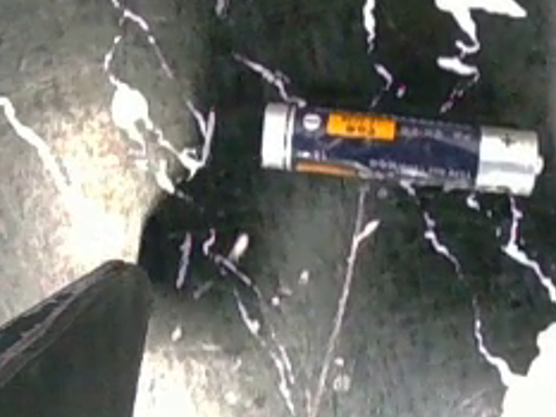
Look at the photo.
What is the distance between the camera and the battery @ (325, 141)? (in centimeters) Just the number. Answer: 14
